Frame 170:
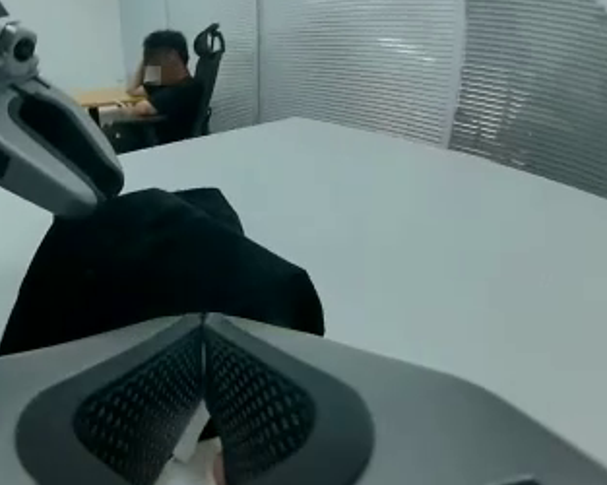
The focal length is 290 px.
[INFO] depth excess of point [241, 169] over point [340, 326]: 270 mm
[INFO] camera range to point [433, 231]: 418 mm
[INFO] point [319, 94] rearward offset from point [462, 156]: 684 mm
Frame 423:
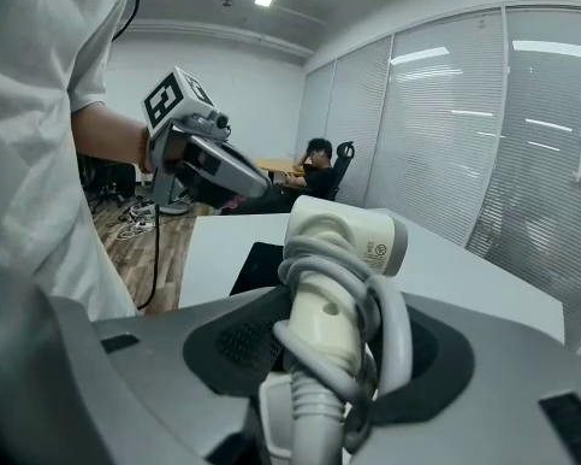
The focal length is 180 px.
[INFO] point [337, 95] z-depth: 1991 mm
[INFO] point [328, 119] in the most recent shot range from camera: 2233 mm
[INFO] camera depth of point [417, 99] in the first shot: 1166 mm
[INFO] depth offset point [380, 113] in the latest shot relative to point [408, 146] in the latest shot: 197 mm
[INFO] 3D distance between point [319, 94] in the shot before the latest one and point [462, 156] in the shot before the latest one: 922 mm
